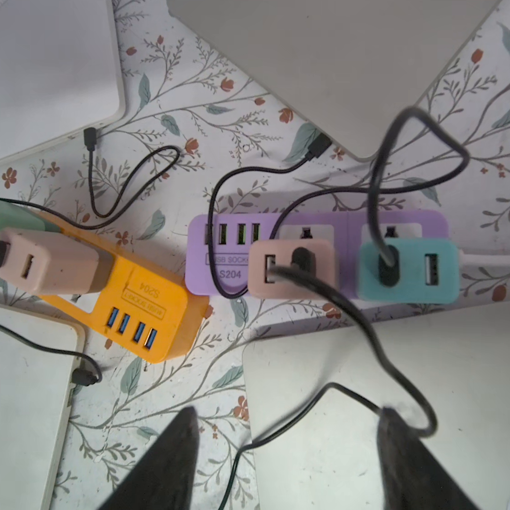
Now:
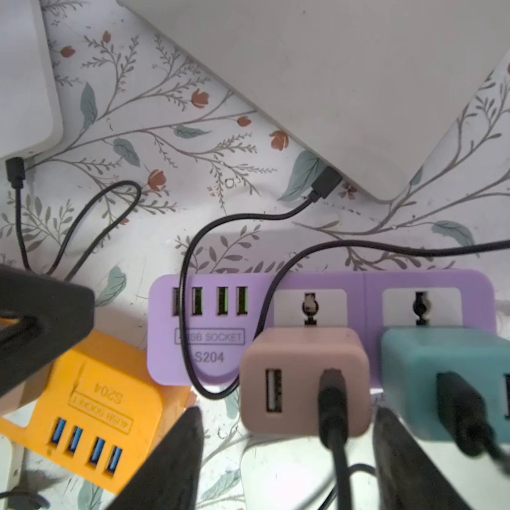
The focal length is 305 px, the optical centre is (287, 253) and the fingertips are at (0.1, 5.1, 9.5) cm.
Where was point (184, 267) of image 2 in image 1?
[210, 210]
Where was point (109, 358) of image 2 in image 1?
[151, 267]
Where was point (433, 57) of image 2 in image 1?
[406, 48]
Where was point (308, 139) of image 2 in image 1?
[306, 112]
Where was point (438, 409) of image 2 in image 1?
[379, 276]
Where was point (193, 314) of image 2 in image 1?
[220, 243]
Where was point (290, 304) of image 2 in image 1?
[291, 235]
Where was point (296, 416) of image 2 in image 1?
[285, 284]
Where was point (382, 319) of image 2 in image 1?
[359, 245]
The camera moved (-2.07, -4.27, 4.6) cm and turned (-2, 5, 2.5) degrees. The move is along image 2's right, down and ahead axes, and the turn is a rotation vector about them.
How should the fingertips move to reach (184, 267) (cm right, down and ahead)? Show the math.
In image 1: (210, 210)
Lens distortion: small, but non-square pixels can throw off triangulation
Depth by eye ≈ 16.3 cm
Right of the camera = (x - centre x) · depth / focal length = (184 - 287) · 16.3 / 305 = -5.5 cm
Down from the camera = (y - centre y) · depth / focal length = (267 - 253) · 16.3 / 305 = 0.7 cm
From the fingertips = (right, down, depth) - fingertips = (-5.5, 0.7, 16.3) - (0.1, 5.1, 9.5) = (-5.6, -4.4, 6.8) cm
Between the fingers? no
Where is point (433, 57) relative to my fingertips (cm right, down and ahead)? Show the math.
In image 1: (406, 48)
Lens distortion: small
Without the rotation = (406, 48) rotated by (2, -5, -2.5) degrees = (370, 34)
Shift in x = 370 - 433 = -63 px
Pixels from centre = 370 - 287 = 83 px
Depth = (focal length · move right - pixels from centre · move ahead) / shift = (305 · (-2.07) - 83 · 4.6) / (-63) = (-631.35 - 381.8) / (-63) = -1013.15 / (-63) = 16.1 cm
Right of the camera ≈ 7.6 cm
Down from the camera ≈ -9.7 cm
From the fingertips = (right, down, depth) - fingertips = (7.6, -9.7, 16.1) - (0.1, 5.1, 9.5) = (7.5, -14.8, 6.6) cm
Between the fingers? no
